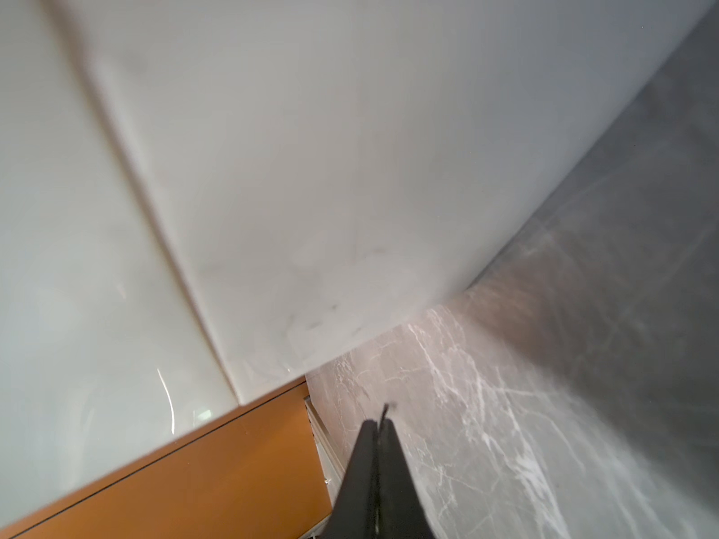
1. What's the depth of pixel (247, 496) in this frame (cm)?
52 cm.
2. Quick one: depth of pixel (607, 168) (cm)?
6 cm or so.
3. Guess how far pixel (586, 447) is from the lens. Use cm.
About 8 cm from the camera.
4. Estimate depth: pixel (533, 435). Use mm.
It's 97 mm away.
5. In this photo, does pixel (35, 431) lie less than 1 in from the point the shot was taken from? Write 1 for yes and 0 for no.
0
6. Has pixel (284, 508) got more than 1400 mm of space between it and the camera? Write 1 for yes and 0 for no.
0
